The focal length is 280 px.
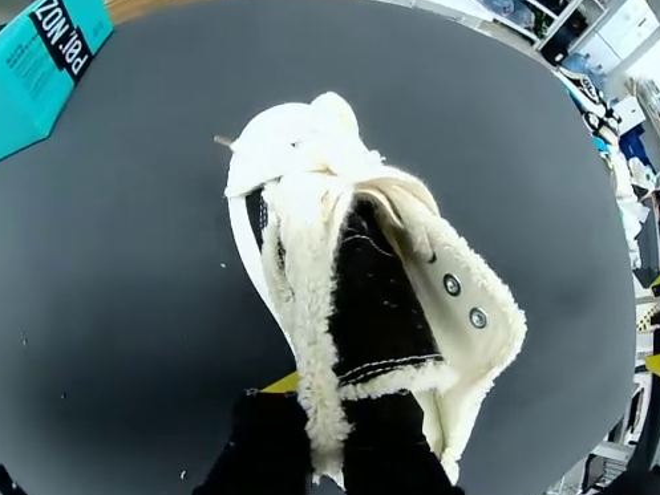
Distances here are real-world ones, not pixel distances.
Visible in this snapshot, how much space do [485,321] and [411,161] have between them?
162 mm

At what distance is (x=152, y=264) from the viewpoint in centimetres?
16.7

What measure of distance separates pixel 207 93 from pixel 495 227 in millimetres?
283

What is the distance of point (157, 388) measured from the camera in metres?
0.146

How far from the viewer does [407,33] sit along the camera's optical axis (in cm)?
28.0

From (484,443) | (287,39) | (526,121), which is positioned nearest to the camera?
(484,443)

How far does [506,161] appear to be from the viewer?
0.786 ft

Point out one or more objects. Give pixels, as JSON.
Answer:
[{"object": "black tongue", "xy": [367, 285]}]

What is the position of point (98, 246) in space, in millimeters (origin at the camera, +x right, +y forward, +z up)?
(-179, 163, 4)

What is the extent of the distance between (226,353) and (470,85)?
37.0 centimetres

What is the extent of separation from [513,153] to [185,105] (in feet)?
1.084

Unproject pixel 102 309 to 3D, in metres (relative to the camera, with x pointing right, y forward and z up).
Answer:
(-0.167, 0.152, -0.043)

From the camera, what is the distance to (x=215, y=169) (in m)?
0.192

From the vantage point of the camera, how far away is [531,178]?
0.241 meters

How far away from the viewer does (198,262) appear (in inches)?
6.81

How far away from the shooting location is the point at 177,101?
0.206 meters

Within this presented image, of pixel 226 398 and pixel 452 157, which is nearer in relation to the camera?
pixel 226 398

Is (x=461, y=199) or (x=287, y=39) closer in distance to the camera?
(x=461, y=199)
